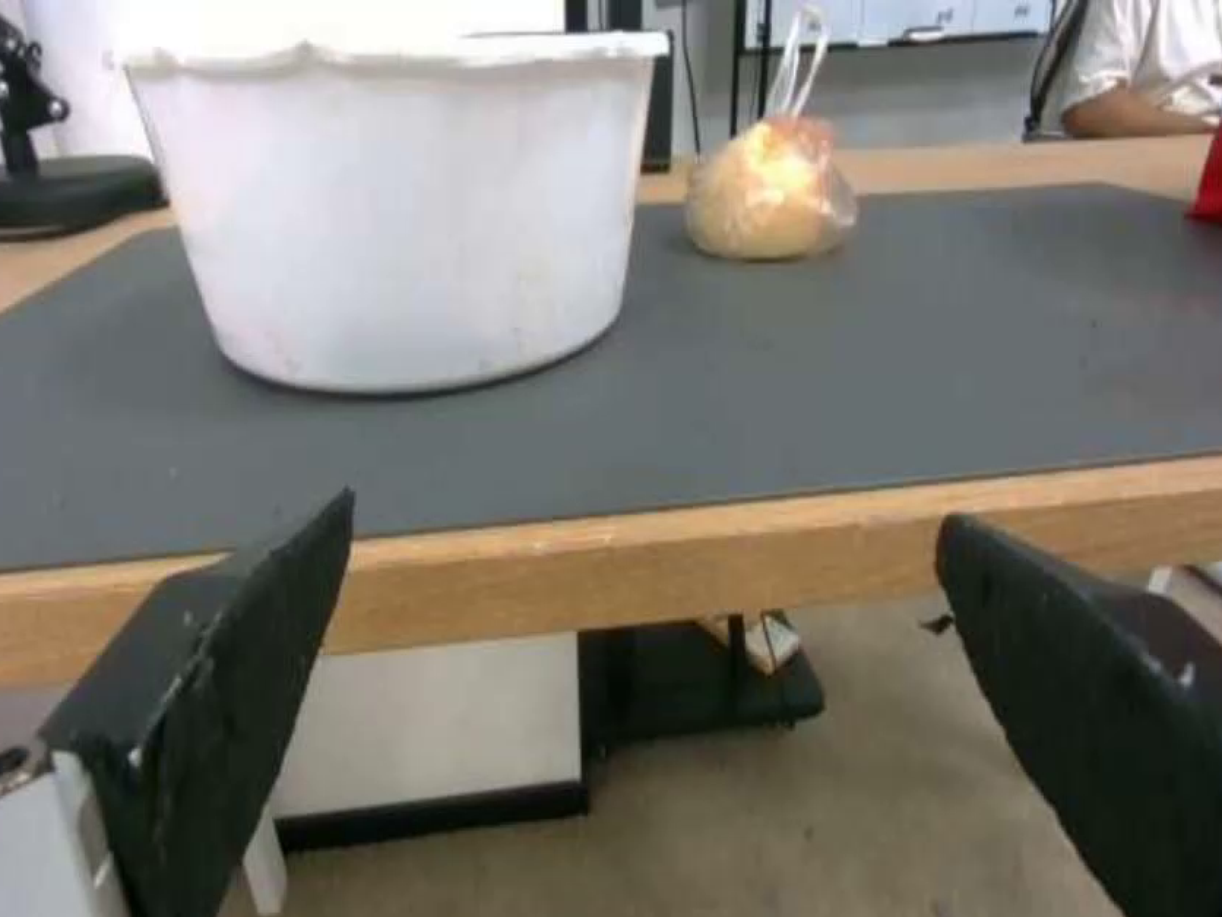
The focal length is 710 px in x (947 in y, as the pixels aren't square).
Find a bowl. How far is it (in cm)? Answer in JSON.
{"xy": [396, 206], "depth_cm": 25.6}
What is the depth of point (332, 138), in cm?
24.1
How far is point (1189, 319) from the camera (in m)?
0.35
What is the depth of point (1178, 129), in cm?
168.3
